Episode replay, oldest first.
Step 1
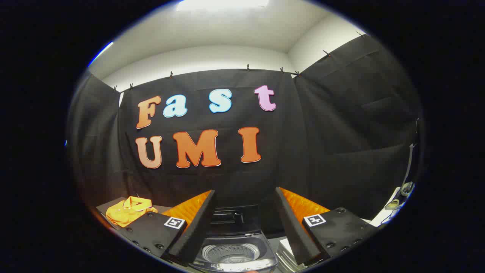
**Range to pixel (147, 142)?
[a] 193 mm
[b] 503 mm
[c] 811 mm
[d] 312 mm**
[c] 811 mm

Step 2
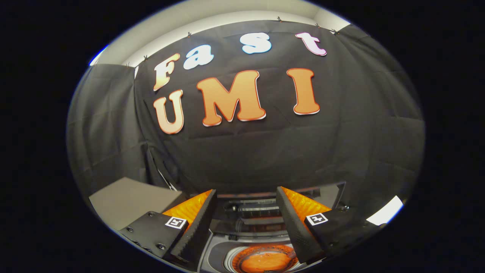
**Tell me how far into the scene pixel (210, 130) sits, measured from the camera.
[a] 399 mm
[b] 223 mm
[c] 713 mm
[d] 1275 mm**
[c] 713 mm

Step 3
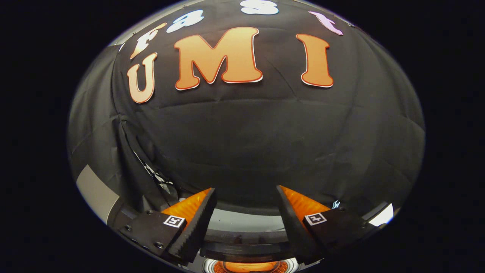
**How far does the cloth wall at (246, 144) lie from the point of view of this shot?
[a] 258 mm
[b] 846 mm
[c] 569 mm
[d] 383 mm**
[c] 569 mm

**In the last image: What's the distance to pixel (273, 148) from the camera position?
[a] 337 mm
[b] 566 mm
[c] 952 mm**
[b] 566 mm

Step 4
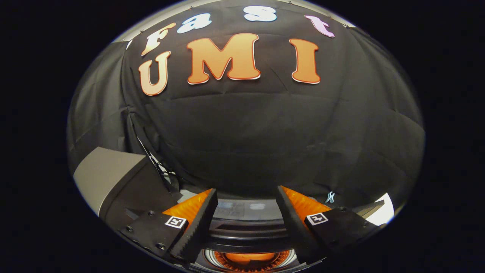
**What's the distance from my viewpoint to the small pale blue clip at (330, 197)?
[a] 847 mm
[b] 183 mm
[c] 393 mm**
[a] 847 mm

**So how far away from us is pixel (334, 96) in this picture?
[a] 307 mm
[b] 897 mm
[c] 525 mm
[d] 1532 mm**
[c] 525 mm

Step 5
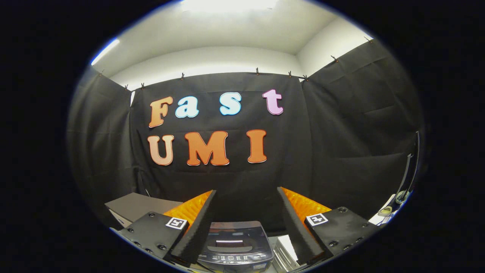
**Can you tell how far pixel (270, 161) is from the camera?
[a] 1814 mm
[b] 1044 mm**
[b] 1044 mm

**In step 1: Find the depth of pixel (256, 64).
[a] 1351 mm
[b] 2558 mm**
[a] 1351 mm

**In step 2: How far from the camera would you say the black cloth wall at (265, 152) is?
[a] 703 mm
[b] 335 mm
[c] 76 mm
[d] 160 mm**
[a] 703 mm

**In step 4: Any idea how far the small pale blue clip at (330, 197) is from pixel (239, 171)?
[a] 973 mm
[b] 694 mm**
[a] 973 mm

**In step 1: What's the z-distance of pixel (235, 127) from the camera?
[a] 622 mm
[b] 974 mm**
[b] 974 mm

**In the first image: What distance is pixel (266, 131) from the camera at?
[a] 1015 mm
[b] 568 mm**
[a] 1015 mm

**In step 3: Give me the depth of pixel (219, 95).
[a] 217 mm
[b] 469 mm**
[b] 469 mm

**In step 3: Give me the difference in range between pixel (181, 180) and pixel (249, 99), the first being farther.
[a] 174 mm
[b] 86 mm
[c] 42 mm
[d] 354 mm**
[d] 354 mm

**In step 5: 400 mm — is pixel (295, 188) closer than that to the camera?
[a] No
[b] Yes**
[a] No

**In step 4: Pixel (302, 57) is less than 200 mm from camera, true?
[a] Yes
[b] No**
[b] No

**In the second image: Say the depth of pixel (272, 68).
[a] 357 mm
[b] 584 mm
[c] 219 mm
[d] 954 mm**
[b] 584 mm

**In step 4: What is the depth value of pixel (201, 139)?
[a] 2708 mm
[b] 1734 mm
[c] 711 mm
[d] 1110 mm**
[c] 711 mm

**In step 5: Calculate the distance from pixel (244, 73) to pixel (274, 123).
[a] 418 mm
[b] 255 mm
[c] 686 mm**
[c] 686 mm

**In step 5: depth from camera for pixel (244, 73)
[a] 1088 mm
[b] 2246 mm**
[a] 1088 mm

